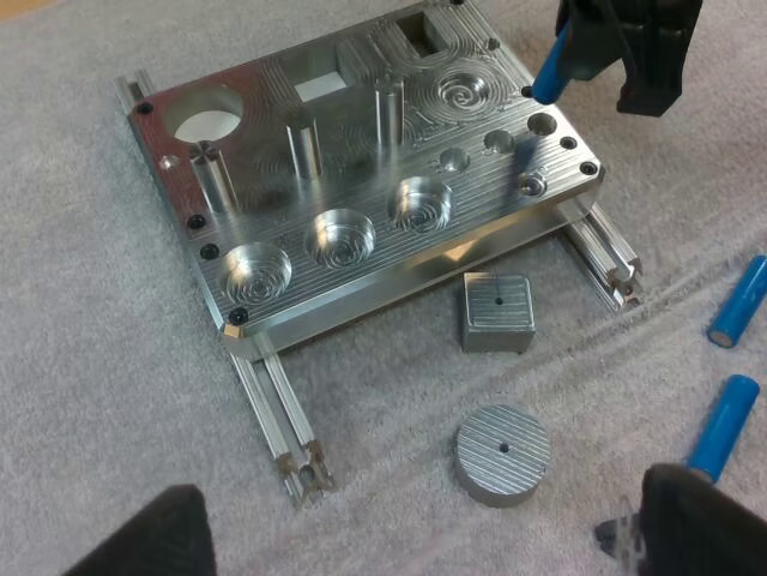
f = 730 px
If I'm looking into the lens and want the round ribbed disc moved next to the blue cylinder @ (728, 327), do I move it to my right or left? left
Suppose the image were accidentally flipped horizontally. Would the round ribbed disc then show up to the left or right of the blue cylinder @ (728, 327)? right
